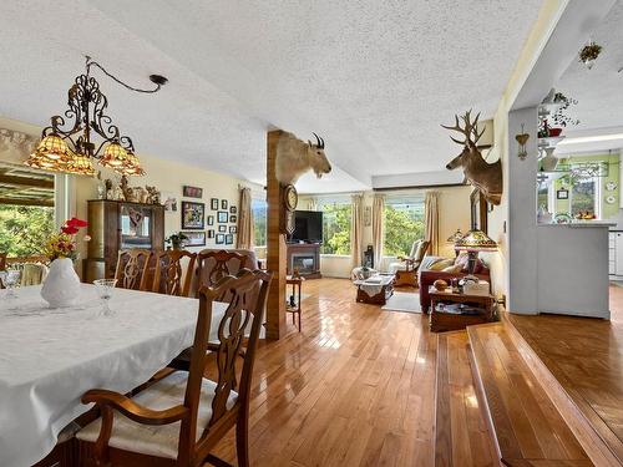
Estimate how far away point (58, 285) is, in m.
1.623
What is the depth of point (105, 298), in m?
1.619
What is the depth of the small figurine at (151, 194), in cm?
469.7
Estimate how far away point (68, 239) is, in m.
1.635
